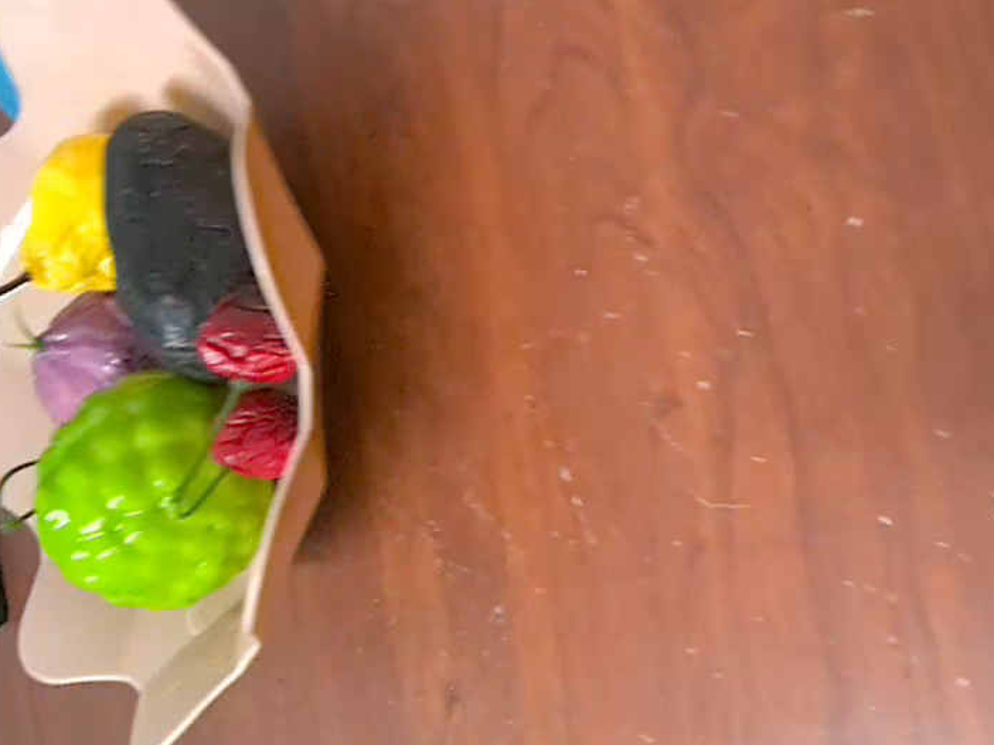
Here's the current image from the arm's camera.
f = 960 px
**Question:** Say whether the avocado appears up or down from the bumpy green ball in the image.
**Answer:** up

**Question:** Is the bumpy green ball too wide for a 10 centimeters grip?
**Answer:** no

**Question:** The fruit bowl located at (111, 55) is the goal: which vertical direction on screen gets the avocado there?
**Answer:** up

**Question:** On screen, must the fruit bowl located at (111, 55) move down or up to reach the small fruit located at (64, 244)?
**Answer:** down

